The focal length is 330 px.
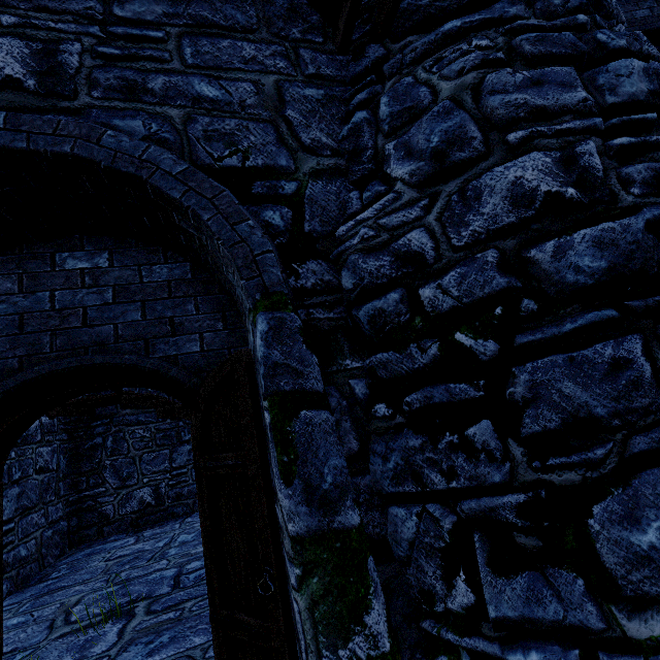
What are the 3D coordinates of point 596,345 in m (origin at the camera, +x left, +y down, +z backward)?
(-1.46, 0.09, -1.81)

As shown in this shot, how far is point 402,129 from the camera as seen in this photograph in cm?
261

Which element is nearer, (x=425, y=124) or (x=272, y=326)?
(x=272, y=326)

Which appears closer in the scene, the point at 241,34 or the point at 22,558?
the point at 241,34

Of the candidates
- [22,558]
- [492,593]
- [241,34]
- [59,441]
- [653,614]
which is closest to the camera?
[653,614]

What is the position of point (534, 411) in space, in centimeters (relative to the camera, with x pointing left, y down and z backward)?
(-115, 46, -185)

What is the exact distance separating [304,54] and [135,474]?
9.76 meters

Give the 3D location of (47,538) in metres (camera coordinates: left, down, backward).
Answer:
(5.94, 4.40, -6.95)

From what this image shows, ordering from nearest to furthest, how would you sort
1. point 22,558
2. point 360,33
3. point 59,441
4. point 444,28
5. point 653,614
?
1. point 653,614
2. point 444,28
3. point 360,33
4. point 22,558
5. point 59,441

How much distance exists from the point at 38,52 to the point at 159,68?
0.81m

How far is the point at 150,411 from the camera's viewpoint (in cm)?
909

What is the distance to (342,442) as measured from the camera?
2.26 m

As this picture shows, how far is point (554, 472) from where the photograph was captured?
5.76ft

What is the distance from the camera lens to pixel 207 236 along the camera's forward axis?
2471 millimetres

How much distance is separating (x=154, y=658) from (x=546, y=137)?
224 inches

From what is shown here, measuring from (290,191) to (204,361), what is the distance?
67.9 inches

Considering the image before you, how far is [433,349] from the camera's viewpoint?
215 cm

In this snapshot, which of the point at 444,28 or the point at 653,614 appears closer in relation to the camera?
the point at 653,614

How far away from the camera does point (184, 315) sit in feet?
10.5

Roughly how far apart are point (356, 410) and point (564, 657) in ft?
5.17

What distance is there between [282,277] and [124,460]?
29.2ft

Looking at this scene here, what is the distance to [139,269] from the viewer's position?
126 inches

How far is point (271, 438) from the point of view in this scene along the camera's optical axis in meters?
2.10
